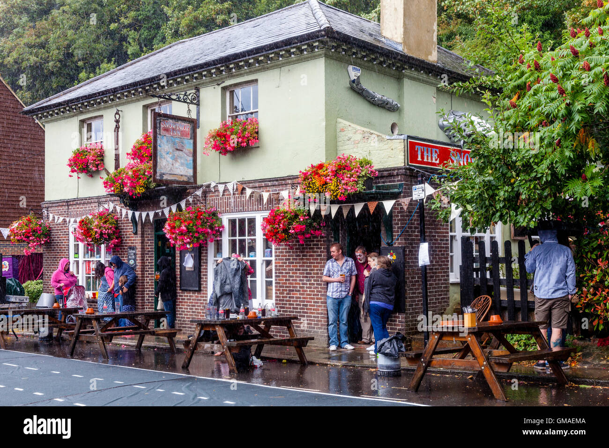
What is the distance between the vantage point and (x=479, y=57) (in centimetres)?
1198

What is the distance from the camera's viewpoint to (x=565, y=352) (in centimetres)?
856

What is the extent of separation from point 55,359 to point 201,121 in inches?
260

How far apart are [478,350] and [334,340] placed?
5065mm

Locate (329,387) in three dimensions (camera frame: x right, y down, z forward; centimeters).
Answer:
(34, 227, 898)

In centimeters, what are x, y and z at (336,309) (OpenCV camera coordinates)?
(63, 169, 1272)

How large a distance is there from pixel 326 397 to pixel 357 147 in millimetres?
6361

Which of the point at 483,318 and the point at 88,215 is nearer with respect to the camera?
the point at 483,318

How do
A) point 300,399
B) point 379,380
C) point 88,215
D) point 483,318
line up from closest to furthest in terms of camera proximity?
1. point 300,399
2. point 379,380
3. point 483,318
4. point 88,215

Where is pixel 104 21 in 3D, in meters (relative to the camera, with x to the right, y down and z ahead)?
(-10.81, -10.94, 35.03)

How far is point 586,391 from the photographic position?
27.5ft

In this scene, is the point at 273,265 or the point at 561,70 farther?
the point at 273,265

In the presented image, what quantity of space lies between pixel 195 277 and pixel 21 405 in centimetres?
807

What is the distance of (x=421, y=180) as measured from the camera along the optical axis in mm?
12227

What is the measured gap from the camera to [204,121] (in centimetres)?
1577

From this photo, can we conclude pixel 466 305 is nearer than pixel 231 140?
Yes

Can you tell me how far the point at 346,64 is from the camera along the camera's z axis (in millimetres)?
13938

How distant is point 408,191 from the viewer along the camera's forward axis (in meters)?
12.7

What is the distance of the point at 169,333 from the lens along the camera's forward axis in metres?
12.8

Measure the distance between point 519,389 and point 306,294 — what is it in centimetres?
583

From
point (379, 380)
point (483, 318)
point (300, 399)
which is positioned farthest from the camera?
point (483, 318)

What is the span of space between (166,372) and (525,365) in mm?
5765

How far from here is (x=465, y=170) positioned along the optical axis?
10.2 m
